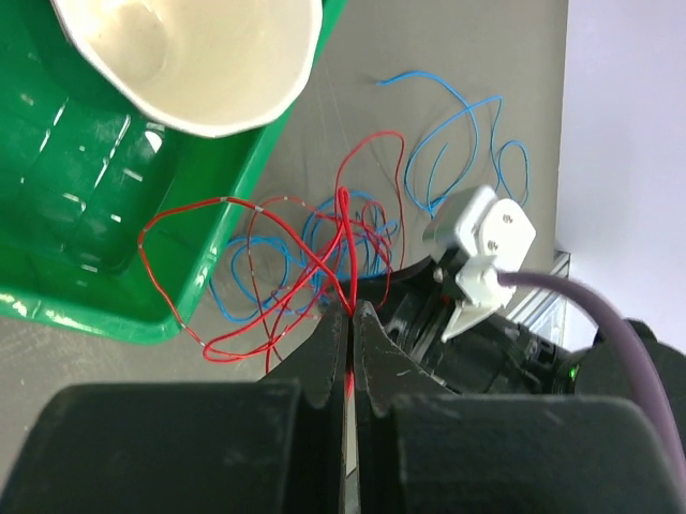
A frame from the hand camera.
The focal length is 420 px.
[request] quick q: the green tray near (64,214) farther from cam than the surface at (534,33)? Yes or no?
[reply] No
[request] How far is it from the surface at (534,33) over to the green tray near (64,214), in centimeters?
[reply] I get 49.4 cm.
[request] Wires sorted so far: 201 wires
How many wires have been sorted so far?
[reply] 201 wires
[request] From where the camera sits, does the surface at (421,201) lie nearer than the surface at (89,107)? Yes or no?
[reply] No
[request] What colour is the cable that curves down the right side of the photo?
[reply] Purple
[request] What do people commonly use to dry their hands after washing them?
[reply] A towel
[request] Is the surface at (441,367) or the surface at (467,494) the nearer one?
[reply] The surface at (467,494) is in front.
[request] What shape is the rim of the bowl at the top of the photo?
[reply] Roughly round
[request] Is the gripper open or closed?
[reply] Closed
